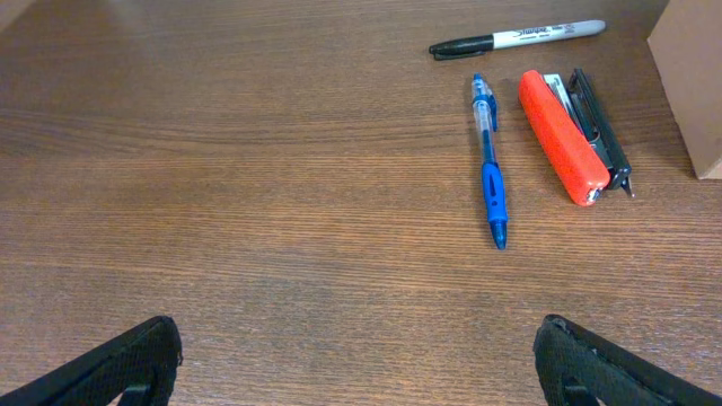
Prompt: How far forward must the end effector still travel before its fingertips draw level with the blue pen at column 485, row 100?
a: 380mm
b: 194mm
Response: b

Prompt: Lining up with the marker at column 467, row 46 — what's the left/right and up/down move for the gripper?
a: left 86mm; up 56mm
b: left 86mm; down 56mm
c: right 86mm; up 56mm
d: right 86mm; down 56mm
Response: c

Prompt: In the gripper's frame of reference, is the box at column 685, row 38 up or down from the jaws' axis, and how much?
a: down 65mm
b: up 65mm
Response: b

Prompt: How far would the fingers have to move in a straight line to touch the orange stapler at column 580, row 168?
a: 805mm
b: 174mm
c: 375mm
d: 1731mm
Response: b

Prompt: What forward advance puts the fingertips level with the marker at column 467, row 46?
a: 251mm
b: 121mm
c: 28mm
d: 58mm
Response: a

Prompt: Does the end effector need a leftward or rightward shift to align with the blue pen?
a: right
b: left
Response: a

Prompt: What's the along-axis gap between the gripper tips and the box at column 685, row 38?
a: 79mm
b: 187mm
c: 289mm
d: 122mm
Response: b

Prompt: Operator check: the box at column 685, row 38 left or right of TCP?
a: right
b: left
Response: a

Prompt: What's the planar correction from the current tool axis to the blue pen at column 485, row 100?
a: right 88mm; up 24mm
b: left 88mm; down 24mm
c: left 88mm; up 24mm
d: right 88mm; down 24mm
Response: a

